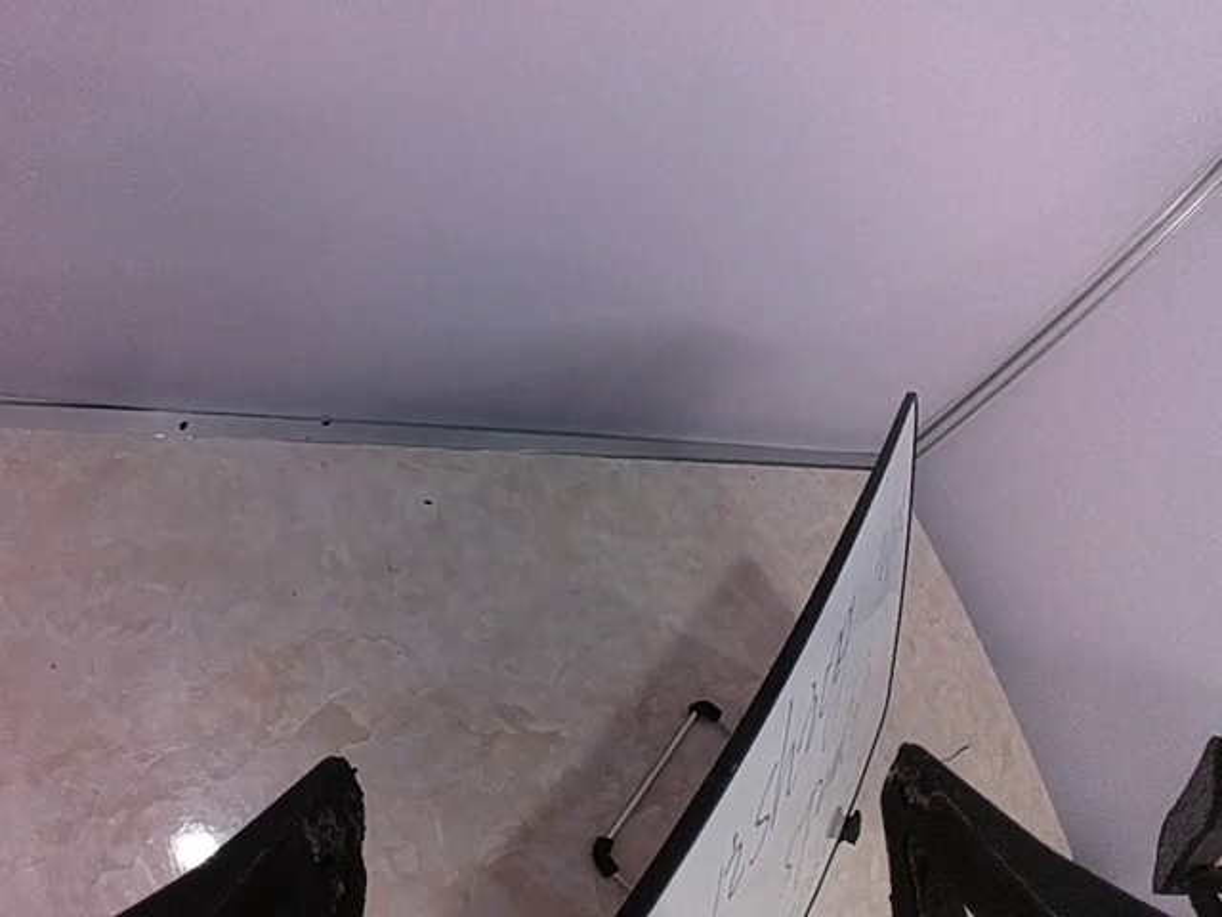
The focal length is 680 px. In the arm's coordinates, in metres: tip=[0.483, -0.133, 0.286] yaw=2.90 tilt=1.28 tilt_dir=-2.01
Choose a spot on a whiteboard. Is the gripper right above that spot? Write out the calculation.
Whiteboard: at (749, 851)
Going straight down, the gripper lands at: (324, 896)
Offset right in the image ~ 0.107 m
Offset up in the image ~ 0.013 m
Image right, in the arm's axes = (cos(yaw), sin(yaw)) = (cos(2.90), sin(2.90)) = (-0.971, 0.239)
Image up, in the arm's axes = (-sin(yaw), cos(yaw)) = (-0.239, -0.971)
Move = offset right * image right + offset up * image up = 0.107 * (-0.971, 0.239) + 0.013 * (-0.239, -0.971) = (-0.107, 0.013) m
Target = tip + move = (0.483, -0.133) + (-0.107, 0.013) = (0.376, -0.120) m
Length of the move = sqrt((-0.107)**2 + 0.013**2) = 0.108 m
Lined up (within 0.02 m)? 0.108 >= 0.02, so no
